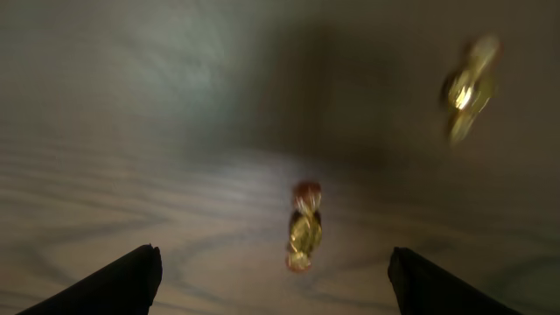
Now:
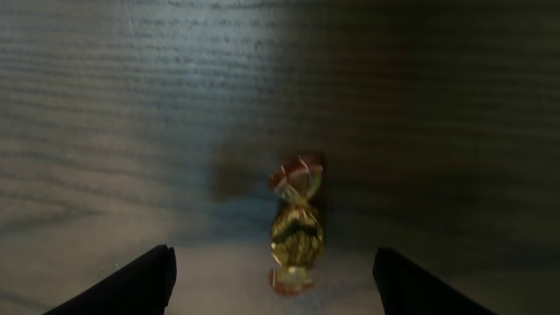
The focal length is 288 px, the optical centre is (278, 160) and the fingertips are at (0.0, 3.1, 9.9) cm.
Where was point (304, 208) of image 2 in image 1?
[311, 217]
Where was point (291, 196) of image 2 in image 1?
[304, 210]
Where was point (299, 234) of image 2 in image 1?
[308, 232]
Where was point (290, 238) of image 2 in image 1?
[302, 234]
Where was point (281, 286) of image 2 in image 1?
[293, 266]
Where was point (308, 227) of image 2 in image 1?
[313, 228]
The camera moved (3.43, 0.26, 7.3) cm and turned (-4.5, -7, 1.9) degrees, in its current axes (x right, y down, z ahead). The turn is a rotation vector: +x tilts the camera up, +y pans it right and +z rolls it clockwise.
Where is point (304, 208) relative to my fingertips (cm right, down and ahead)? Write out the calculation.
Match in image 1: (311, 217)
Lens distortion: small
Corrected for the turn = (311, 217) rotated by (4.5, 7, -1.9) degrees = (348, 193)
Disparity in x = 348 - 304 = 44 px
Pixels from centre = 348 - 278 = 70 px
Depth = (focal length * move right - pixels from centre * move ahead) / disparity = (288 * 3.43 - 70 * 7.3) / 44 = (987.84 - 511) / 44 = 476.84 / 44 = 10.8 cm
Right of the camera = (x - centre x) * depth / focal length = (304 - 278) * 10.8 / 288 = 1.0 cm
Down from the camera = (y - centre y) * depth / focal length = (208 - 160) * 10.8 / 288 = 1.8 cm
Offset = (right, down, depth) - fingertips = (1.0, 1.8, 10.8) - (0.0, 3.1, 9.9) = (1.0, -1.3, 0.9) cm
Between the fingers? maybe
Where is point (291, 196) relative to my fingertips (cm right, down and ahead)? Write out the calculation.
Match in image 1: (304, 210)
Lens distortion: small
Corrected for the turn = (304, 210) rotated by (4.5, 7, -1.9) degrees = (341, 186)
Disparity in x = 341 - 291 = 50 px
Pixels from centre = 341 - 278 = 63 px
Depth = (focal length * move right - pixels from centre * move ahead) / disparity = (288 * 3.43 - 63 * 7.3) / 50 = (987.84 - 459.9) / 50 = 527.94 / 50 = 10.6 cm
Right of the camera = (x - centre x) * depth / focal length = (291 - 278) * 10.6 / 288 = 0.5 cm
Down from the camera = (y - centre y) * depth / focal length = (196 - 160) * 10.6 / 288 = 1.3 cm
Offset = (right, down, depth) - fingertips = (0.5, 1.3, 10.6) - (0.0, 3.1, 9.9) = (0.5, -1.8, 0.7) cm
Between the fingers? maybe
